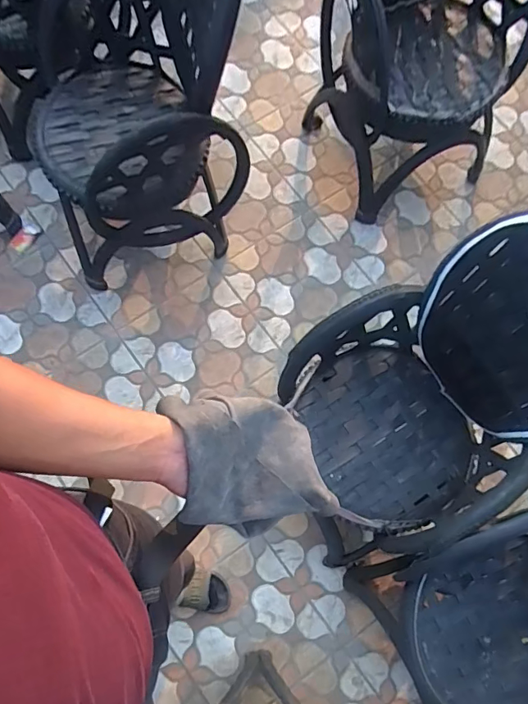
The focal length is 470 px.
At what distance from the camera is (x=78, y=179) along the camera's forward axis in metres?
1.360

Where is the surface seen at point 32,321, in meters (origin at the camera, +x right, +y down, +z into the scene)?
(-0.749, -0.072, 1.533)

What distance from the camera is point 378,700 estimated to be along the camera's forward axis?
1.103m

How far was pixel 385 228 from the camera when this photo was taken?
5.636 feet

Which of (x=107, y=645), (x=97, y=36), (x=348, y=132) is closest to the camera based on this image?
(x=107, y=645)

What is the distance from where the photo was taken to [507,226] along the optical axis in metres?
0.927

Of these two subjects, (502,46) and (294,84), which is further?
(294,84)

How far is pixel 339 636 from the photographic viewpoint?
1.165 metres

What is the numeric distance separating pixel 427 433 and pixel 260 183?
1.073m

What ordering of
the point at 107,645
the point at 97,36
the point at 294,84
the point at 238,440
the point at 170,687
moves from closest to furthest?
the point at 107,645, the point at 238,440, the point at 170,687, the point at 97,36, the point at 294,84

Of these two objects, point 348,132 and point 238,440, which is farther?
point 348,132

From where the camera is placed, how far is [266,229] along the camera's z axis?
1.695 metres

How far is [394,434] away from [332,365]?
0.228m

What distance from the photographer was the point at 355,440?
1.098 m

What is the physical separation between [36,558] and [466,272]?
957mm

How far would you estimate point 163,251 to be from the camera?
1598 mm

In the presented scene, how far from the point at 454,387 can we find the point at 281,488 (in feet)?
2.315

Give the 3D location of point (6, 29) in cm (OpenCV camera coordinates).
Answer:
(-73.1, -85.8, 154.2)

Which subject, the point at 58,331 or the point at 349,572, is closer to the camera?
the point at 349,572

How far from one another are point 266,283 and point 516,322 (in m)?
0.829

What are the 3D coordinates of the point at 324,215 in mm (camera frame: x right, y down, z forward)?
(193, -411, 1722)

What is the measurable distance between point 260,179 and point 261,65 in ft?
1.511

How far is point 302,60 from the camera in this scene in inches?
77.07
